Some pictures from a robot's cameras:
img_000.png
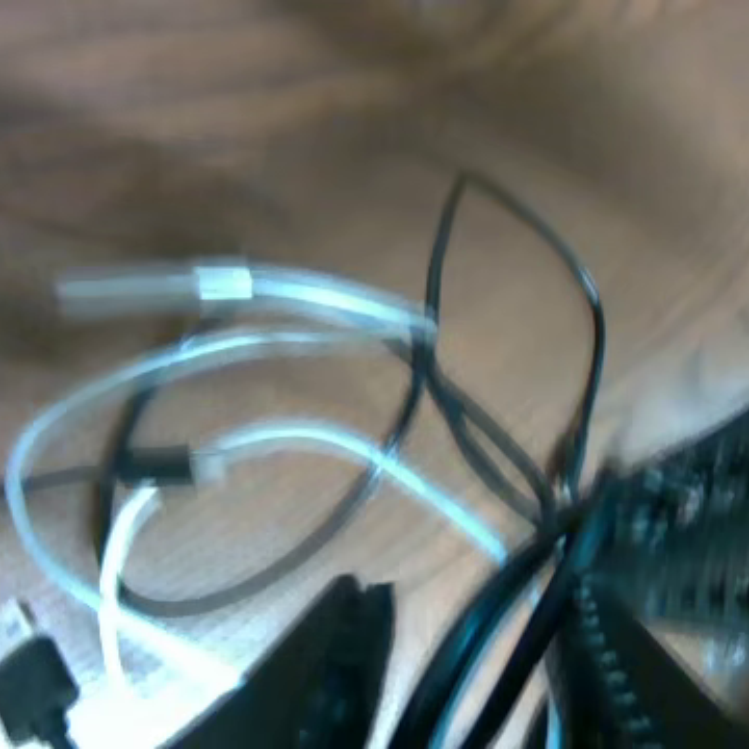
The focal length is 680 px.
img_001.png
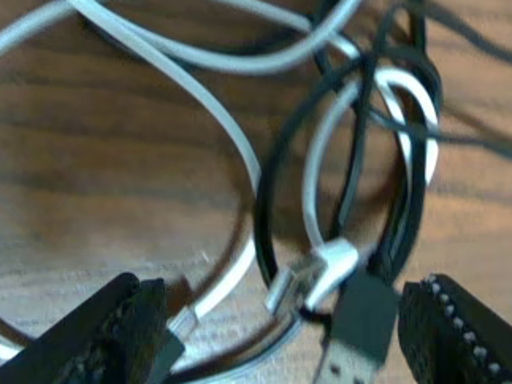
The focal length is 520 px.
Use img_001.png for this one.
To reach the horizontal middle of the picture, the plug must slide left.
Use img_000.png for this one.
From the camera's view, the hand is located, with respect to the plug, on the right.
